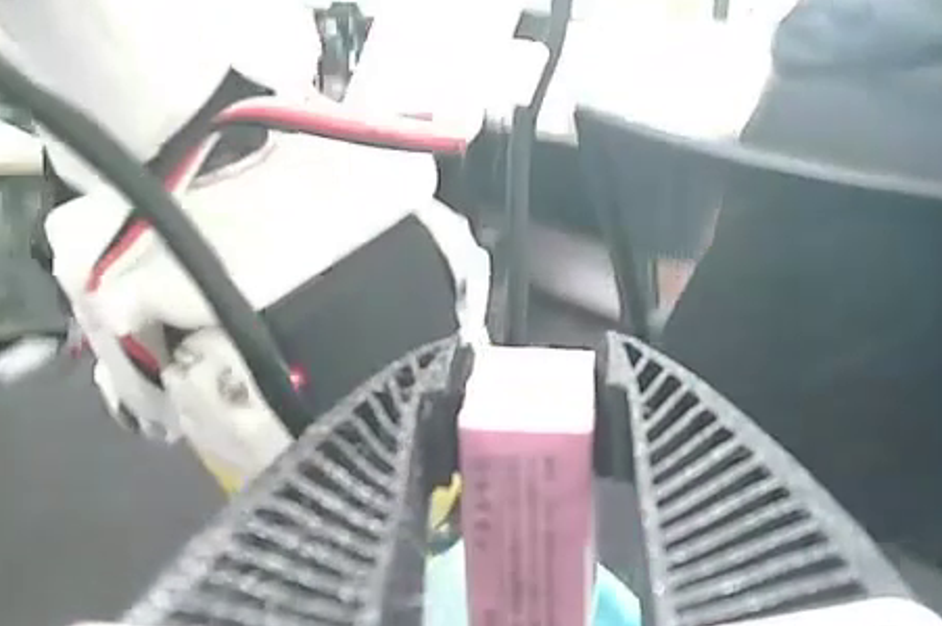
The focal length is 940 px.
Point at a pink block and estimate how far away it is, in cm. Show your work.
Location: (527, 545)
Edge pixels: (462, 527), (594, 527)
Size in pixels = 594 - 462 = 132 px
True size ~ 1.8 cm
Depth = focal length * true size / size in pixels = 940 * 1.8 / 132 = 12.8 cm
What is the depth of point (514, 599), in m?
0.13
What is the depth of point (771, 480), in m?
0.10
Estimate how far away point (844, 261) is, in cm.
73.5
